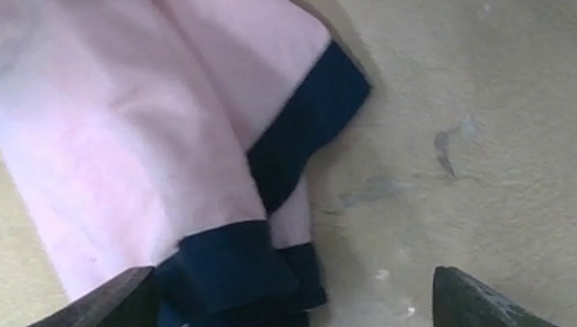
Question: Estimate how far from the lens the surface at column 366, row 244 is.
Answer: About 175 millimeters from the camera.

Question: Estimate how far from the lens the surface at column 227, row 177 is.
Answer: About 148 millimeters from the camera.

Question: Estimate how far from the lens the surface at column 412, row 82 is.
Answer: About 164 millimeters from the camera.

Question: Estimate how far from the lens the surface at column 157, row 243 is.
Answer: About 148 millimeters from the camera.

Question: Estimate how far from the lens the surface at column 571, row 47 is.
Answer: About 150 millimeters from the camera.

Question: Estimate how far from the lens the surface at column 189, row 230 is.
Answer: About 144 millimeters from the camera.

